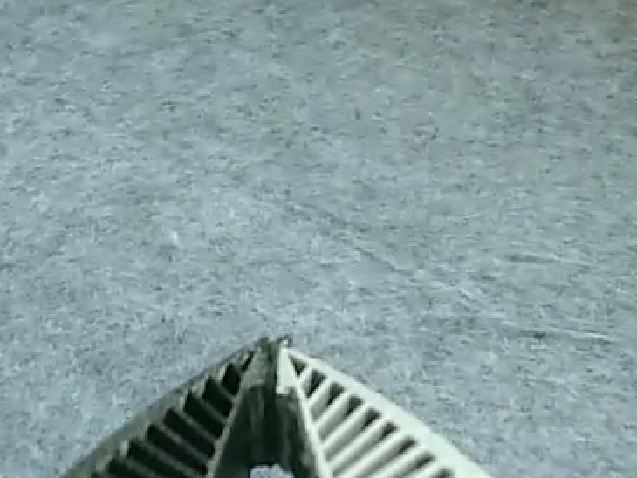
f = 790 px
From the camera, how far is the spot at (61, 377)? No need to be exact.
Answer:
Approx. 0.22 m.
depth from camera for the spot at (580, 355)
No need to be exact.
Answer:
Approx. 0.22 m.
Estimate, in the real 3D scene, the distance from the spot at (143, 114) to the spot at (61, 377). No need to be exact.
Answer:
Approx. 0.10 m.
